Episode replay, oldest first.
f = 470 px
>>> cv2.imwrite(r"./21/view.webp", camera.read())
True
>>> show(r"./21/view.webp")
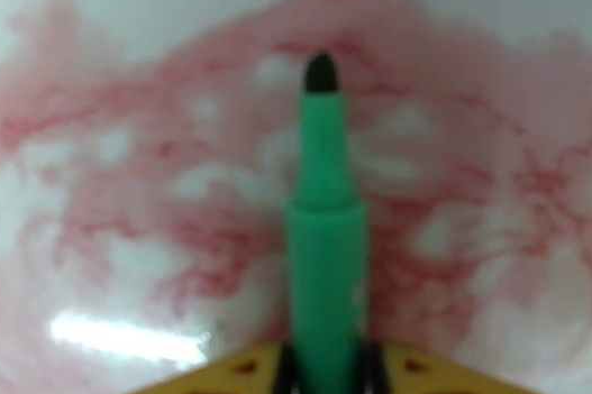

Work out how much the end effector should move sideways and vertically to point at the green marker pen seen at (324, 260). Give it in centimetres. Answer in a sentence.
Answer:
The end effector points straight at the green marker pen seen at (324, 260) after shifting 0.4 cm to the left and 3.0 cm up.
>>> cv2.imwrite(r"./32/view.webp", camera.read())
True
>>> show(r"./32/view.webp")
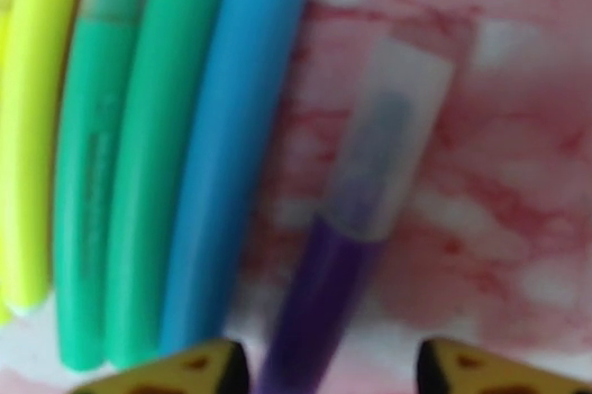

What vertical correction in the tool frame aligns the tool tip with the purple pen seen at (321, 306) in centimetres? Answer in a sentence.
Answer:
To line the gripper up with the purple pen seen at (321, 306) in its own frame, it must move 1.1 cm up.
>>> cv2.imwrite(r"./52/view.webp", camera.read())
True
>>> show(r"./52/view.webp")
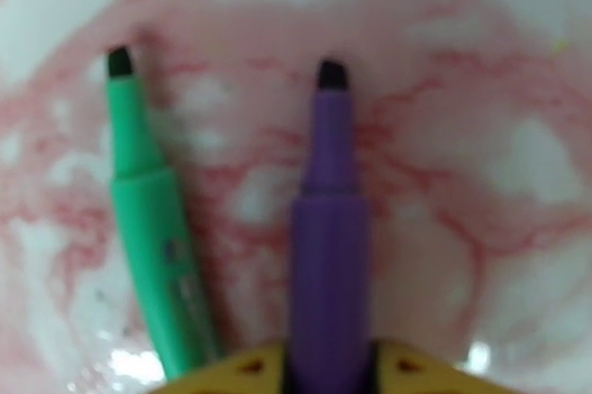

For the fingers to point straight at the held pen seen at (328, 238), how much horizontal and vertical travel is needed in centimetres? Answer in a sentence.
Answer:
To face the held pen seen at (328, 238) head-on, the hand should translate 0.4 cm to the left and 3.4 cm up.
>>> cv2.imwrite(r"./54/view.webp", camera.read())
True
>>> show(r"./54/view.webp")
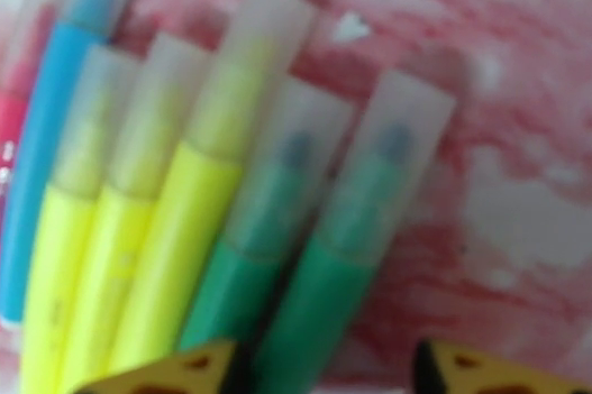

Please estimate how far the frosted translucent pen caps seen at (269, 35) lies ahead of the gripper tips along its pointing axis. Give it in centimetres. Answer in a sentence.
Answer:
Projected onto the approach axis, the distance from the fingertips to the frosted translucent pen caps seen at (269, 35) comes to 3.4 cm.
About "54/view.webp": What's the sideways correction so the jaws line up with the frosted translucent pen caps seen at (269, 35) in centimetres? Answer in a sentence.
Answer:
Compared with the fingertips, the frosted translucent pen caps seen at (269, 35) sits off to the side by 1.6 cm to the left.
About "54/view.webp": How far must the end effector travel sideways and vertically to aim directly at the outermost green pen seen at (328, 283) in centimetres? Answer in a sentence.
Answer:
Lining up the fingers on the outermost green pen seen at (328, 283) means moving them 0.4 cm to the left and 1.9 cm up.
